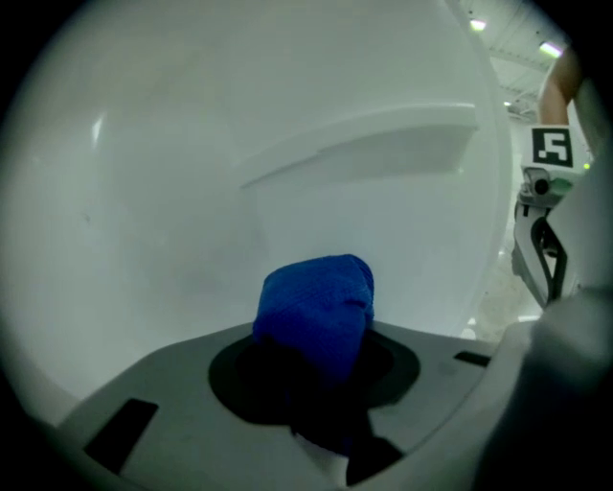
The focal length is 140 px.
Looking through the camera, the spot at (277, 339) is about 77 millimetres away.
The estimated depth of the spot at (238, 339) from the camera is 79 millimetres.
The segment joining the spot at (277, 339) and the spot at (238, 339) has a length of 28 millimetres.
